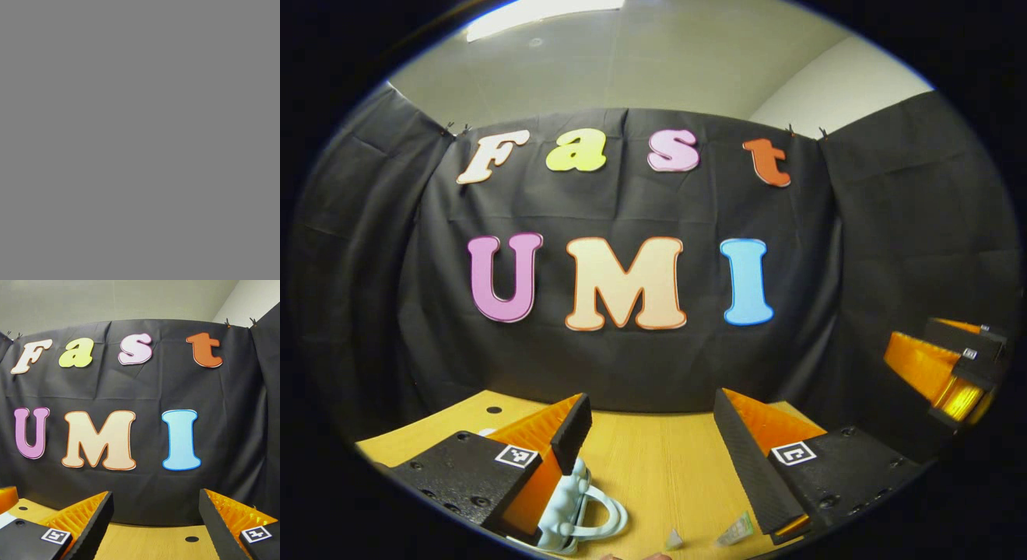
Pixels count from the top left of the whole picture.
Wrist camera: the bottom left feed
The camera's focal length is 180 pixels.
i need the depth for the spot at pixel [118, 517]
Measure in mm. About 700 millimeters.
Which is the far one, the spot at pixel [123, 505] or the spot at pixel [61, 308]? The spot at pixel [61, 308].
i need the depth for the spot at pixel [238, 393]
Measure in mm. About 799 millimeters.
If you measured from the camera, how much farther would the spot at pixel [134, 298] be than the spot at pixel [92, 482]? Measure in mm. About 1178 millimeters.
